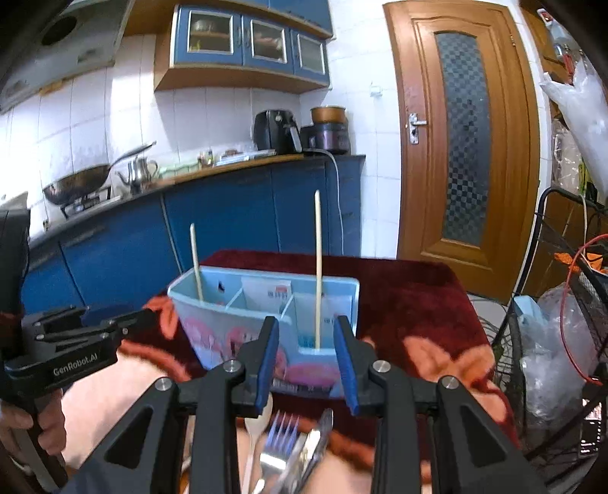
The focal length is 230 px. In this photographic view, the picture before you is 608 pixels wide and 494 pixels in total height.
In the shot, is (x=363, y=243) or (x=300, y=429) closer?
(x=300, y=429)

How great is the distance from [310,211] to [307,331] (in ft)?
3.257

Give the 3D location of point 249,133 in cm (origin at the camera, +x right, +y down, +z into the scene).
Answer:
(-35.0, -83.0, 129.5)

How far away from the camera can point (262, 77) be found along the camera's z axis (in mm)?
1002

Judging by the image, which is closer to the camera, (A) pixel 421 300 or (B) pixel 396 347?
(B) pixel 396 347

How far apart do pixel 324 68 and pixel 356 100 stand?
33.5 cm

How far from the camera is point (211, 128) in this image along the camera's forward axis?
110.3 cm

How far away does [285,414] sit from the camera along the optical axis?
0.657 ft

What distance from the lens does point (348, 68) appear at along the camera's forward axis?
3.718 ft

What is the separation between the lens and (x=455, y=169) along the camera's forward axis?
1001 millimetres

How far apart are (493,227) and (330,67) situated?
4.875 ft

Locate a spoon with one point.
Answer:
(258, 422)

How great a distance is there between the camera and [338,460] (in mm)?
151

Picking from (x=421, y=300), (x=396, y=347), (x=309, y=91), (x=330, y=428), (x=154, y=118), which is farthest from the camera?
(x=309, y=91)

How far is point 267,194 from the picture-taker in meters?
0.944

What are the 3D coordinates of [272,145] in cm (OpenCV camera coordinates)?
(-17.0, -62.1, 110.6)

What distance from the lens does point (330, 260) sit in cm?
49.4

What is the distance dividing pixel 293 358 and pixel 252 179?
2.670ft
